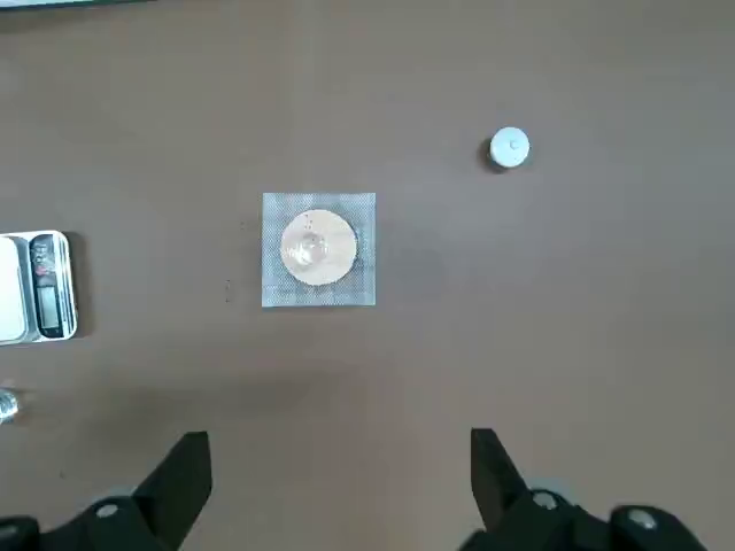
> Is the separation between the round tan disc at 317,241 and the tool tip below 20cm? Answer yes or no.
No
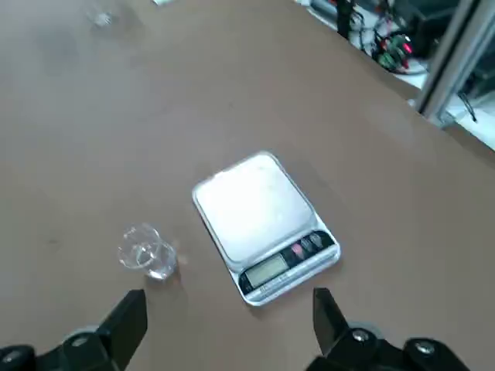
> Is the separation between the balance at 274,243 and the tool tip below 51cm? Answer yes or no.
Yes
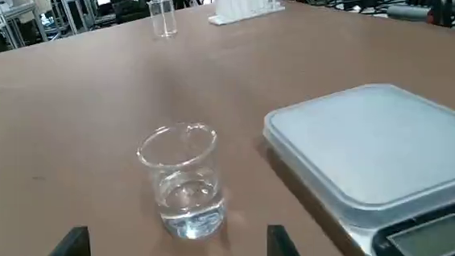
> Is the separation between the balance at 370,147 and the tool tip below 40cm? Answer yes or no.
Yes
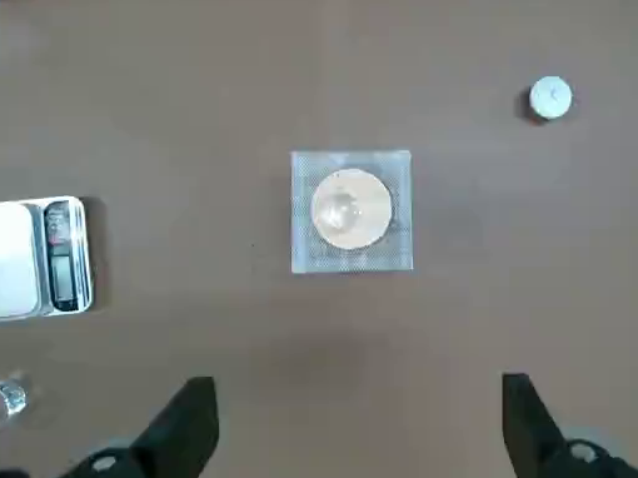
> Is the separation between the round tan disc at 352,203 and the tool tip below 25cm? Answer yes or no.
No
